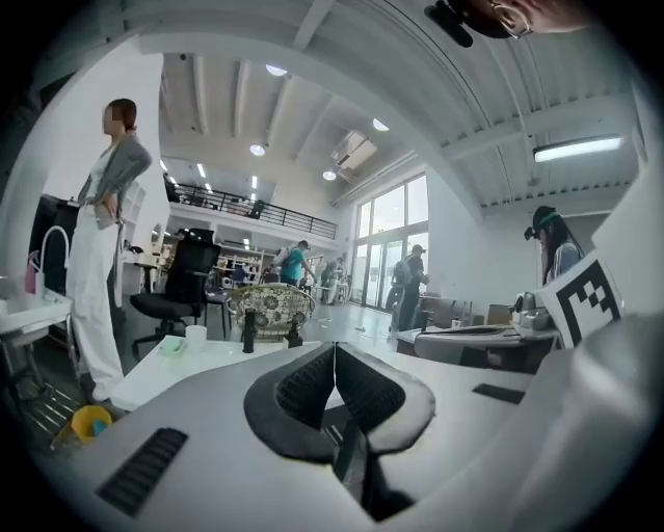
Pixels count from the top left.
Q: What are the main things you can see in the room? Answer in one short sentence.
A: There are several people, a black office chair, a patterned chair, white tables, a sink, tall windows and ceiling lights.
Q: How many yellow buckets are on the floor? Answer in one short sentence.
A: There is one yellow bucket on the floor.
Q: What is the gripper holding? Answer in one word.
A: Nothing
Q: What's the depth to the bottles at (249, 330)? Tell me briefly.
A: Close to 0.55 meters.
